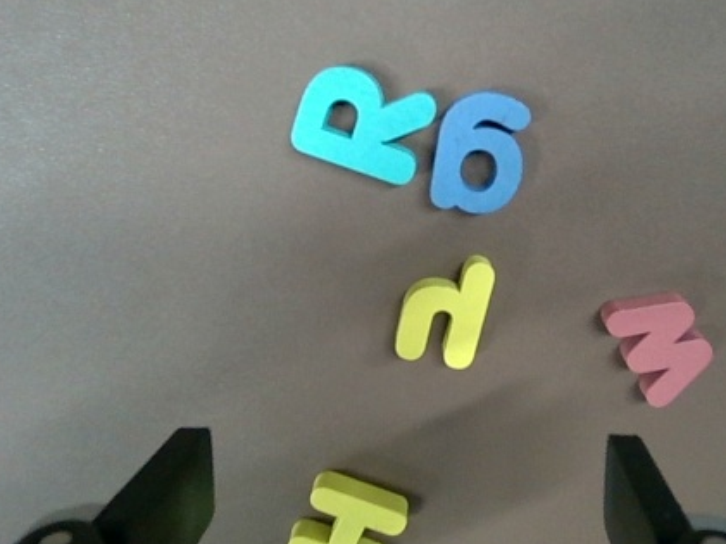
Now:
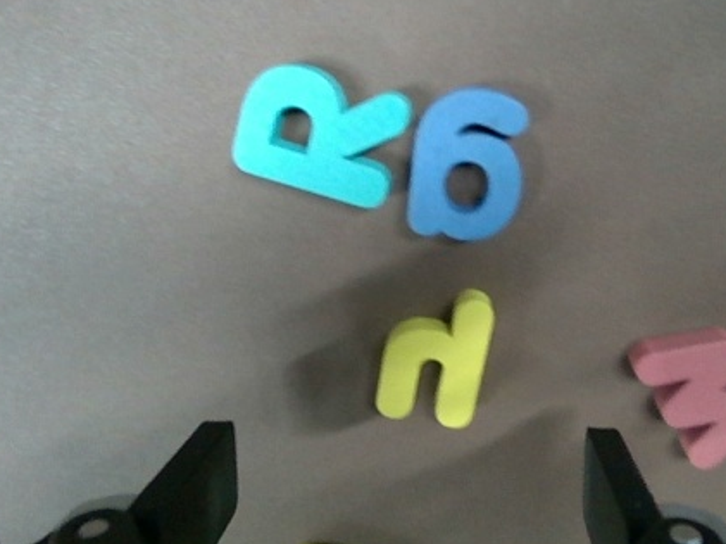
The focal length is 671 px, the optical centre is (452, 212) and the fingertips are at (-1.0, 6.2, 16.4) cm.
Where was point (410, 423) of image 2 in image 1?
[422, 364]
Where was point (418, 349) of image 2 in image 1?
[432, 303]
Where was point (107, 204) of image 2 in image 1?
[178, 175]
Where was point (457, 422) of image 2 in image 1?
[461, 364]
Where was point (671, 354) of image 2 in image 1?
[635, 312]
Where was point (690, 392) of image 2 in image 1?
[649, 344]
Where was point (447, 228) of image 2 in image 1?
[461, 203]
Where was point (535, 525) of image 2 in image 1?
[520, 456]
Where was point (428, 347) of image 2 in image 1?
[440, 302]
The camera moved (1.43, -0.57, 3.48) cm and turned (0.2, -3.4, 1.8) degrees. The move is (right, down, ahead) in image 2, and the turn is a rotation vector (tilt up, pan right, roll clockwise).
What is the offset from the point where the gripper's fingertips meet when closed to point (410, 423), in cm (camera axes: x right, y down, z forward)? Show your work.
Same point in image 1: (422, 364)
Lens distortion: small
With the camera's turn undone = (422, 364) rotated by (-0.2, 3.4, -1.8) degrees = (467, 367)
Shift in x = 467 - 410 = 57 px
Pixels from centre = 467 - 452 = 15 px
Depth = (focal length * move right - pixels from centre * move ahead) / shift = (671 * 1.43 - 15 * 3.48) / 57 = (959.53 - 52.2) / 57 = 907.33 / 57 = 15.9 cm
Right of the camera = (x - centre x) * depth / focal length = (410 - 452) * 15.9 / 671 = -1.0 cm
Down from the camera = (y - centre y) * depth / focal length = (423 - 212) * 15.9 / 671 = 5.0 cm
From the fingertips = (right, down, depth) - fingertips = (-1.0, 5.0, 15.9) - (-1.0, 6.2, 16.4) = (0.0, -1.2, -0.5) cm
Between the fingers? maybe
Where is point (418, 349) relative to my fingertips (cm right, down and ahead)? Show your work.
Same point in image 1: (432, 303)
Lens distortion: small
With the camera's turn undone = (432, 303) rotated by (-0.2, 3.4, -1.8) degrees = (475, 305)
Shift in x = 475 - 418 = 57 px
Pixels from centre = 475 - 452 = 23 px
Depth = (focal length * move right - pixels from centre * move ahead) / shift = (671 * 1.43 - 23 * 3.48) / 57 = (959.53 - 80.04) / 57 = 879.49 / 57 = 15.4 cm
Right of the camera = (x - centre x) * depth / focal length = (418 - 452) * 15.4 / 671 = -0.8 cm
Down from the camera = (y - centre y) * depth / focal length = (349 - 212) * 15.4 / 671 = 3.1 cm
From the fingertips = (right, down, depth) - fingertips = (-0.8, 3.1, 15.4) - (-1.0, 6.2, 16.4) = (0.2, -3.1, -1.0) cm
Between the fingers? no
